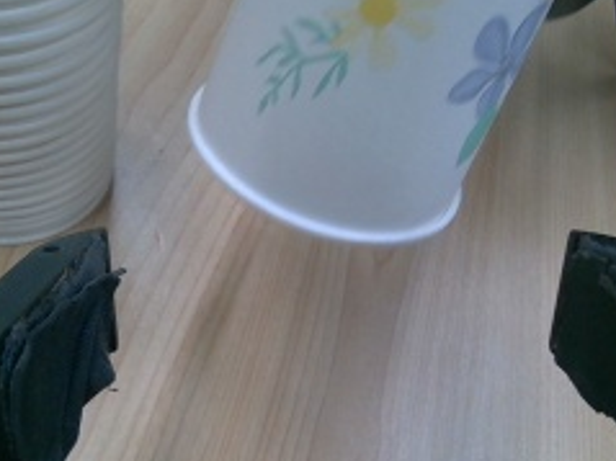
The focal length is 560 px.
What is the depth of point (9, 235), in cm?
17.7
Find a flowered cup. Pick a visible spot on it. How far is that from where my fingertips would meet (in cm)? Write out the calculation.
Where the fingertips would meet: pixel (325, 289), depth ~ 11.4 cm
Flowered cup: pixel (382, 29), depth ~ 8.7 cm
Forward = object depth - fingertip depth = 8.7 - 11.4 = -2.7 cm
Right of the fingertips ~ 0.7 cm
Down from the fingertips ~ -4.2 cm
Total distance = sqrt(forward**2 + right**2 + down**2) = sqrt((-2.7)**2 + 0.7**2 + (-4.2)**2) = 5.0 cm
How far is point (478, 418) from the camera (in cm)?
19.7
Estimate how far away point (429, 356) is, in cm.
20.3
